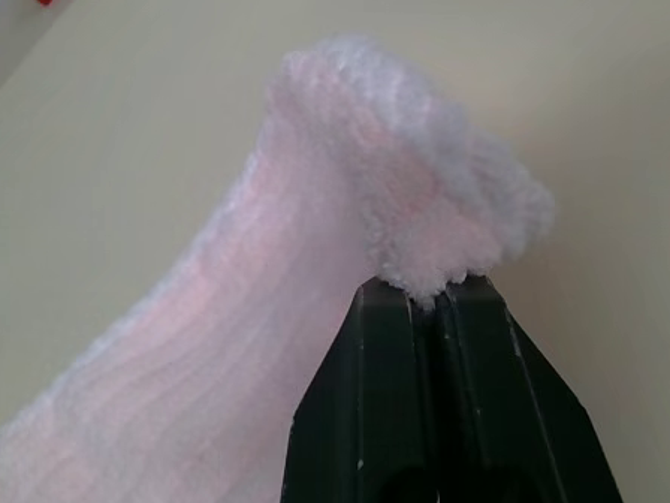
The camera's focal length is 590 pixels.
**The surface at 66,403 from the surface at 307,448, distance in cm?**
13.4 centimetres.

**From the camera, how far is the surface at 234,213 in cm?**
15.3 centimetres.

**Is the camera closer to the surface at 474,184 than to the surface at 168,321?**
Yes.

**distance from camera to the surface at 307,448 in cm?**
6.3 centimetres.

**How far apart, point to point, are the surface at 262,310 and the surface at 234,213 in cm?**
2.9 centimetres.

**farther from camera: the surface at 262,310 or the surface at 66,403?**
The surface at 66,403.

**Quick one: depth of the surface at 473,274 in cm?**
7.8 centimetres.

